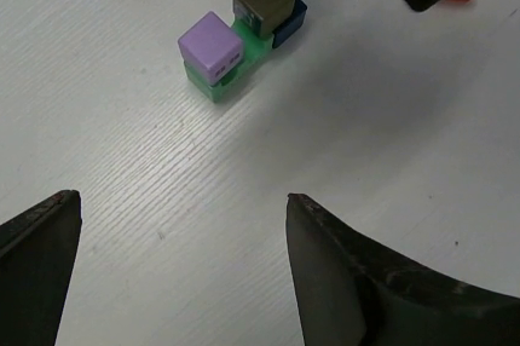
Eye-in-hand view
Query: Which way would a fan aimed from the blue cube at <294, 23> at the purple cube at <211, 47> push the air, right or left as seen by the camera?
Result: left
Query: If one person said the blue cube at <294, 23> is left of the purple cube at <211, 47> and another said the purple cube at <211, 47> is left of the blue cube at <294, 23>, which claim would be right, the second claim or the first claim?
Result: the second claim
